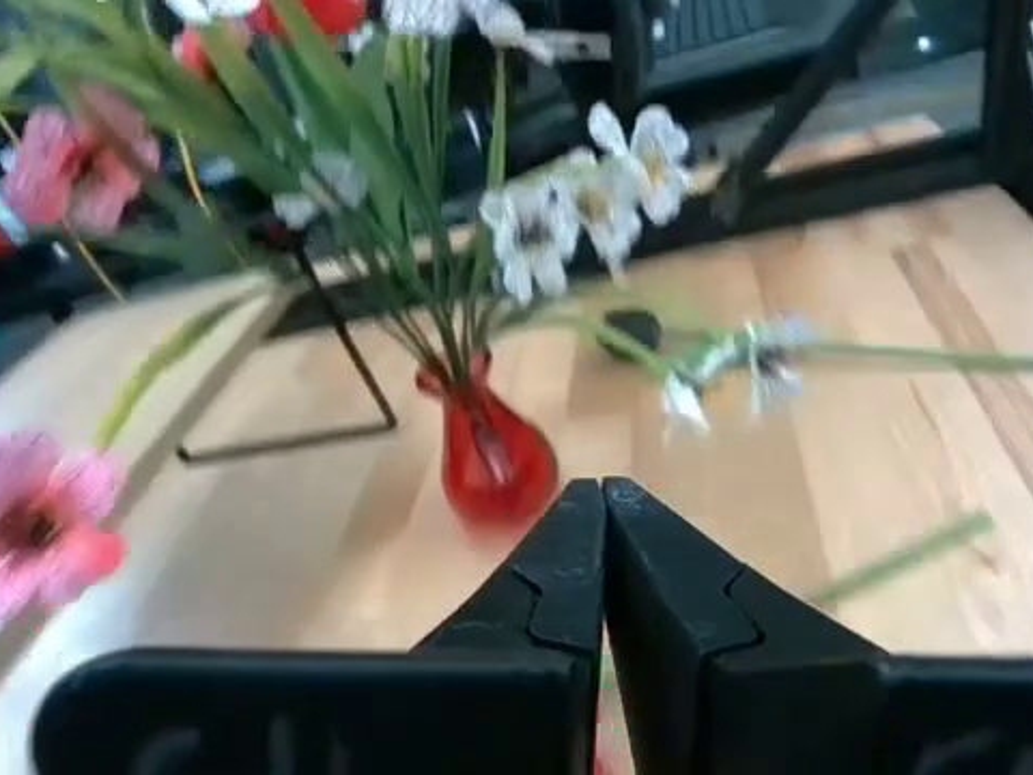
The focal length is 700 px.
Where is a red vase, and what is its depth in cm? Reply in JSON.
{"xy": [498, 451], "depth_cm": 38.8}
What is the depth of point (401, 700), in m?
0.035
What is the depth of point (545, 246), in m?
0.216
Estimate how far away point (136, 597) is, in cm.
47.0
